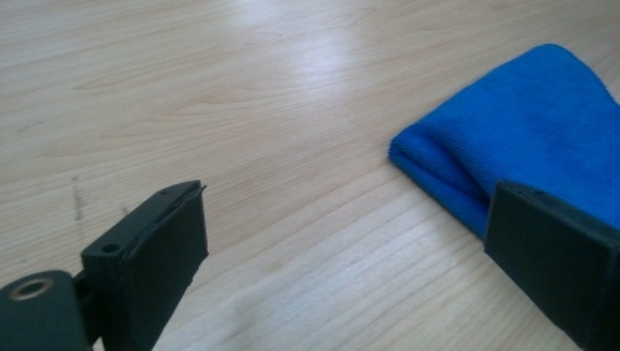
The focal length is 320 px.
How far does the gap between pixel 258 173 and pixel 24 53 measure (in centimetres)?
21.2

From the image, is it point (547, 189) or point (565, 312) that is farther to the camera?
point (547, 189)

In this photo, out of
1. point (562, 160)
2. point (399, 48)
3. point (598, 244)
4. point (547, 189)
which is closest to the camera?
point (598, 244)

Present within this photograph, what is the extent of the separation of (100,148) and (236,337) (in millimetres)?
135

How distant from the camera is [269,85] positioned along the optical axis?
0.735 feet

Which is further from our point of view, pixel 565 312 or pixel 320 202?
pixel 320 202

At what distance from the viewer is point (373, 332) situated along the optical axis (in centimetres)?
13.2

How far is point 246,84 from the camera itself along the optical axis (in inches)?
8.83

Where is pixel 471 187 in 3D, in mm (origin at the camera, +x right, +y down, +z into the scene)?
(80, 6, 158)

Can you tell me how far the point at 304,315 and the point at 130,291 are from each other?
3.50 inches

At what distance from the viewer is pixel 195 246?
87mm

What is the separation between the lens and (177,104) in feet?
0.69

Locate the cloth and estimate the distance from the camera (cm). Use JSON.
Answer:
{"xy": [528, 146], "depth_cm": 16.4}

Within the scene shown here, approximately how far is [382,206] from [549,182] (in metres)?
0.08

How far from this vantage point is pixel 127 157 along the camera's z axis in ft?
0.59

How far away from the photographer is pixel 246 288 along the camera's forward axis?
0.14 metres

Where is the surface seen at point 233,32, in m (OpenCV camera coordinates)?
(-0.064, -0.119, 0.263)

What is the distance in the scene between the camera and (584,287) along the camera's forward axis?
0.07 meters
